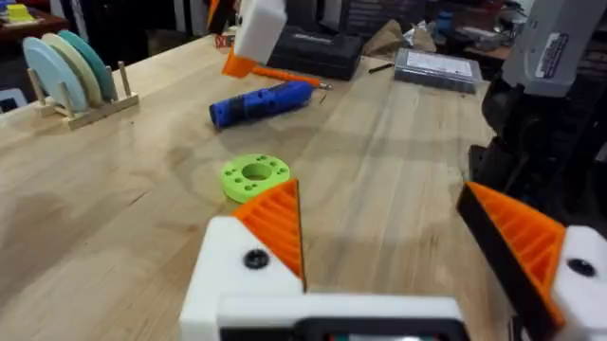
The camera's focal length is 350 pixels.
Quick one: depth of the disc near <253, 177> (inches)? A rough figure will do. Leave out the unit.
18
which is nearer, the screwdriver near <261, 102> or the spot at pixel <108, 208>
spot at pixel <108, 208>
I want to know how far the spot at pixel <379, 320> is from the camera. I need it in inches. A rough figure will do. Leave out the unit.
4
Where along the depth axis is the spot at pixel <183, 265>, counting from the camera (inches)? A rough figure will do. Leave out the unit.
13
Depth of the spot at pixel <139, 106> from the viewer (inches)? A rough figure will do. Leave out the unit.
23
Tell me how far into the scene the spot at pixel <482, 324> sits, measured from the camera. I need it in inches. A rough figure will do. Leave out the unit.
12
